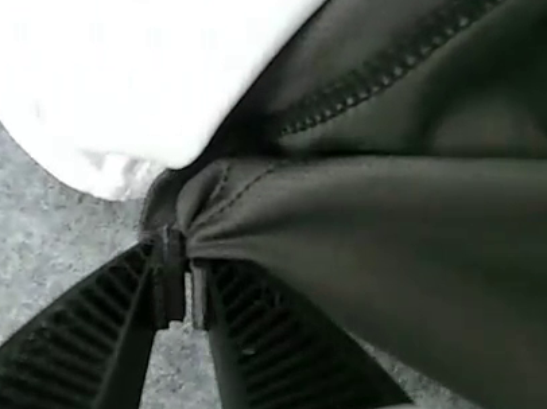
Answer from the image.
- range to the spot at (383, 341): 15.2 centimeters
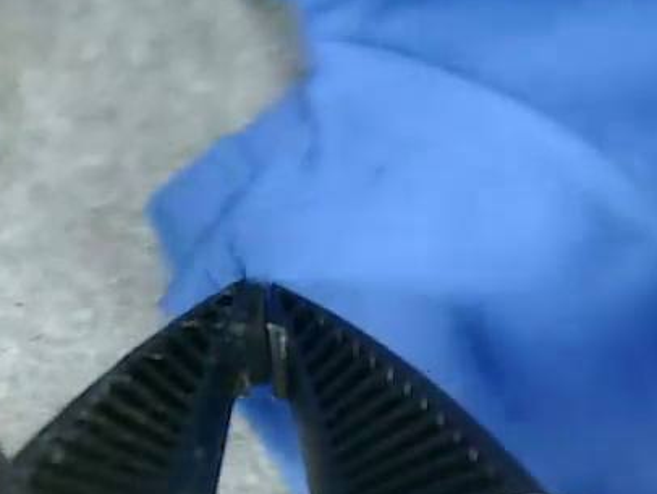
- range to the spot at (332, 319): 12.3 centimeters
